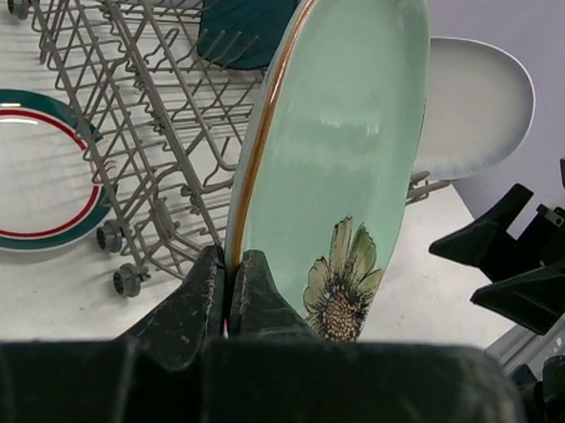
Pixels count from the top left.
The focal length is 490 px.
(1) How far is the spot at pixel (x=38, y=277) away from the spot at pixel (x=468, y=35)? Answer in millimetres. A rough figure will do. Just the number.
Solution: 878
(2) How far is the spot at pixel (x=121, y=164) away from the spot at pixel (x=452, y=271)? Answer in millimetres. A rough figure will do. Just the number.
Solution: 576
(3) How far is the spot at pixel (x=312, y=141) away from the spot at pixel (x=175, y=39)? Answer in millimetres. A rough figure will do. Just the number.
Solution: 608
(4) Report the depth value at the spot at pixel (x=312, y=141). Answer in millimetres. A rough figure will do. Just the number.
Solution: 191
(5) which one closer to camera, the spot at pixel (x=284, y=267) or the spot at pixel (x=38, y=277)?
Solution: spot at pixel (x=284, y=267)
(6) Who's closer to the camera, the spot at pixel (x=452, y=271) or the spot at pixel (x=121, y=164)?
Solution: spot at pixel (x=121, y=164)
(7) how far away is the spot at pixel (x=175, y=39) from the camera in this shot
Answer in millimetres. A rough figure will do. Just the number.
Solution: 726
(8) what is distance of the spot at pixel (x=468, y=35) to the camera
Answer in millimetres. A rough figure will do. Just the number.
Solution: 963
